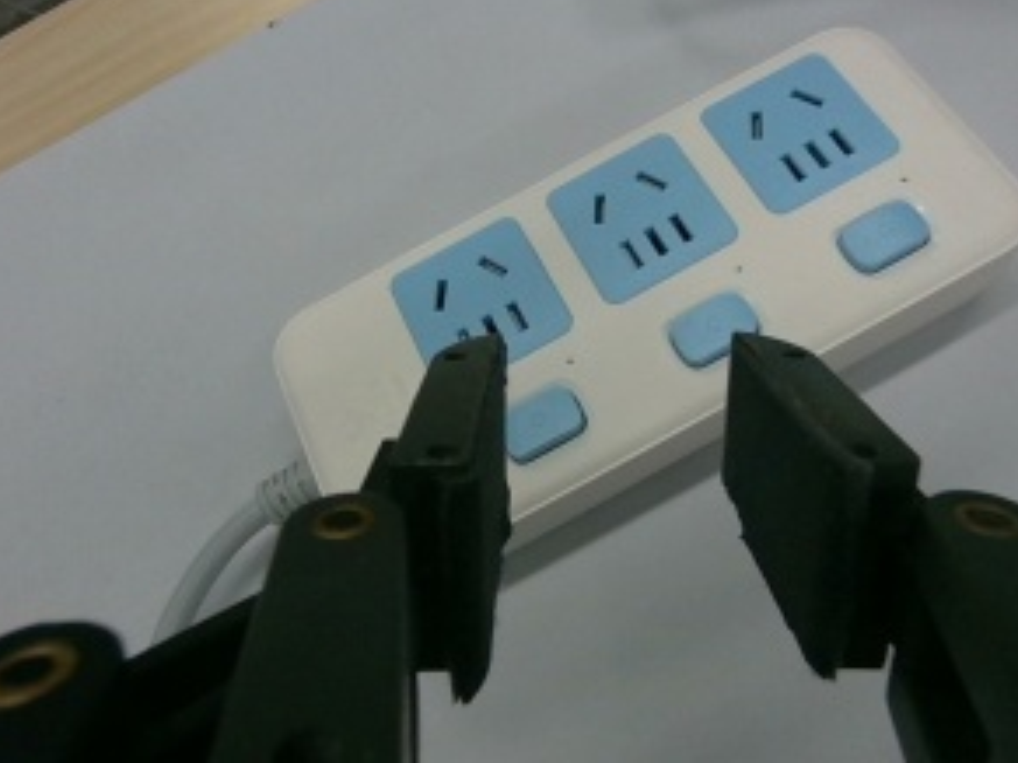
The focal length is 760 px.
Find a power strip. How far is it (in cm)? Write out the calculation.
Location: (799, 211)
Endpoints: (577, 165), (719, 427)
Size in pixels = √((719 − 577)² + (427 − 165)²) = 298 px
Physical size ≈ 7.1 cm
Depth = focal length × physical size ÷ size in pixels = 760 × 7.1 ÷ 298 = 18.1 cm
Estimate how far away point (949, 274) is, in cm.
15.9
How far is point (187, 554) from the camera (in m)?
0.196
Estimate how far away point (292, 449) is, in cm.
20.2
